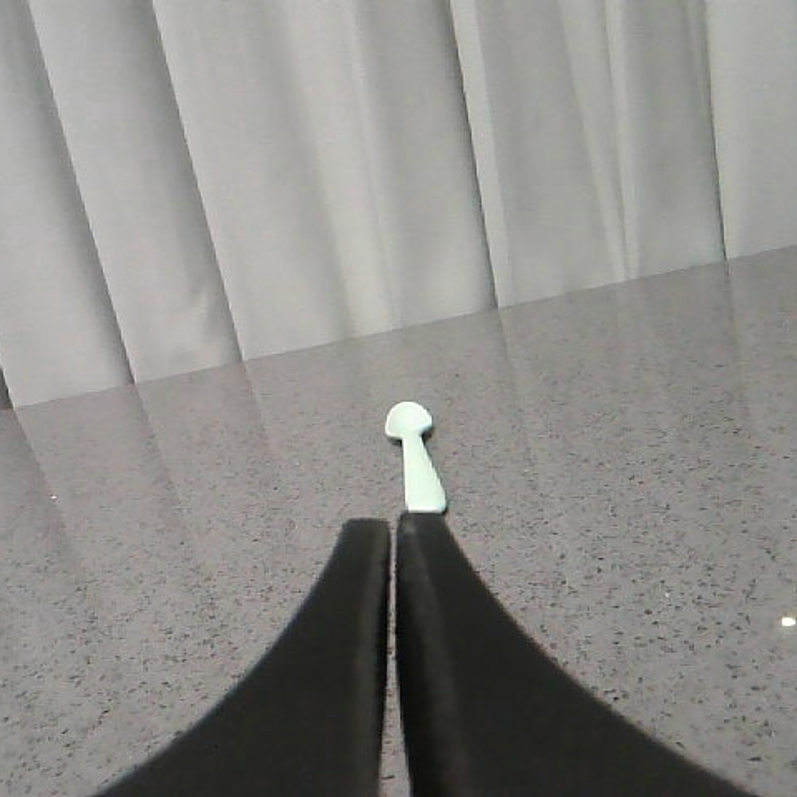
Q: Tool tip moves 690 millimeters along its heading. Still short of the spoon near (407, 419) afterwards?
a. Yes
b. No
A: b
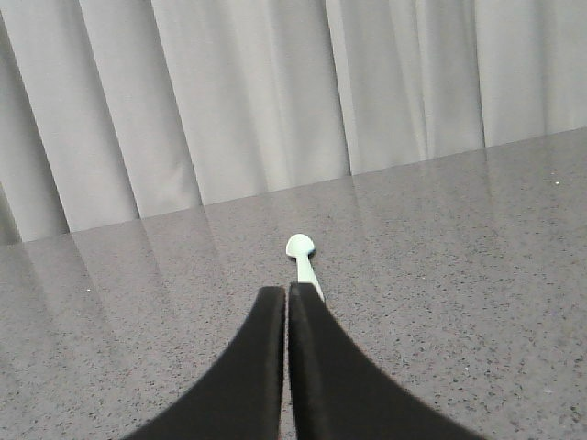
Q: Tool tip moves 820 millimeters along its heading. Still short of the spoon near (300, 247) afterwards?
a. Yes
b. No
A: b
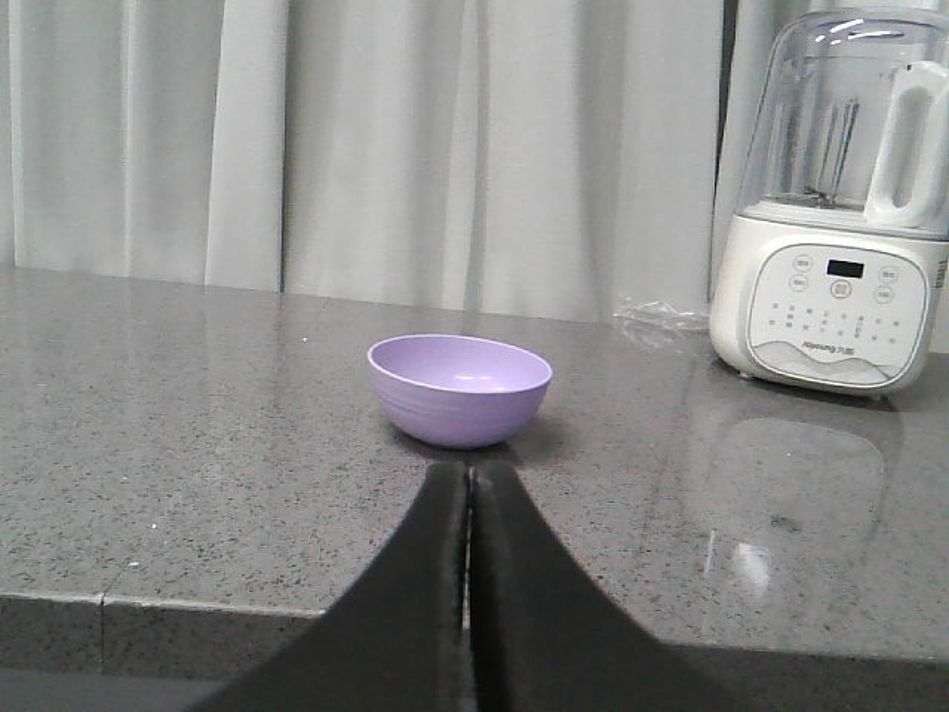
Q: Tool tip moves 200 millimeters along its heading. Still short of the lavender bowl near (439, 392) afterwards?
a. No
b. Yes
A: b
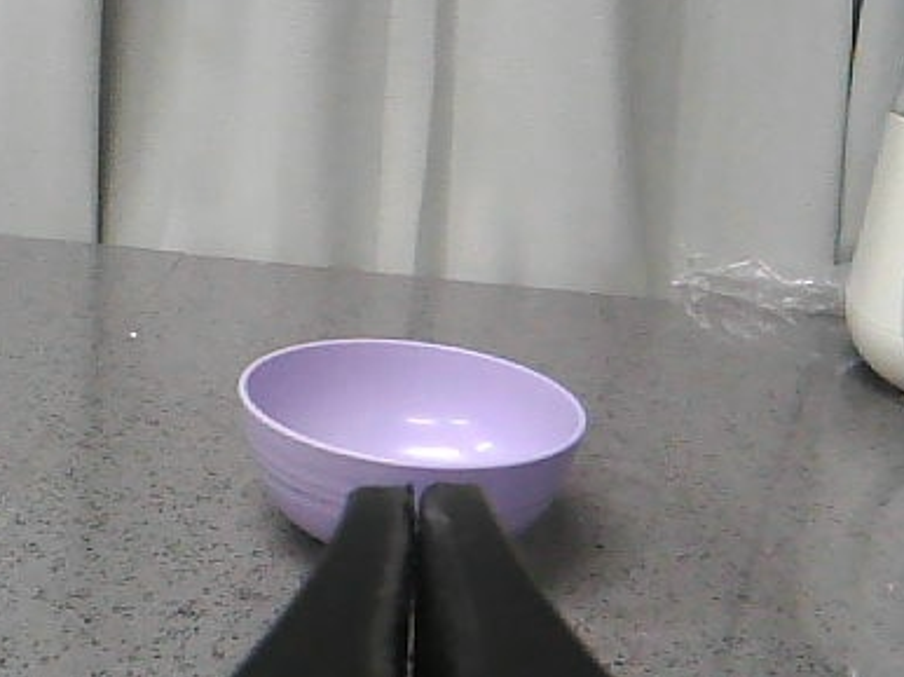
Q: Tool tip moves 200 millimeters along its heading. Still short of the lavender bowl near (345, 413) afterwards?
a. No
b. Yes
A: b
